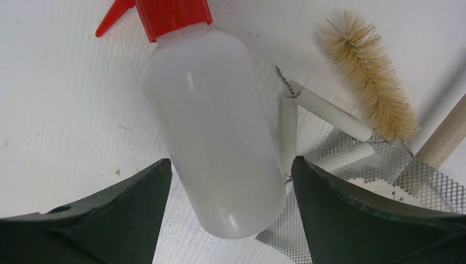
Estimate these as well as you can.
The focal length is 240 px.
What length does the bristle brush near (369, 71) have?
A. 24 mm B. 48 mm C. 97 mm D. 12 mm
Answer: C. 97 mm
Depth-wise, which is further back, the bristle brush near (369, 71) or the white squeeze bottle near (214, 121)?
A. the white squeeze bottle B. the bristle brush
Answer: B. the bristle brush
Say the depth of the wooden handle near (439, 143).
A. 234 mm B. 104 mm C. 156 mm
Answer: C. 156 mm
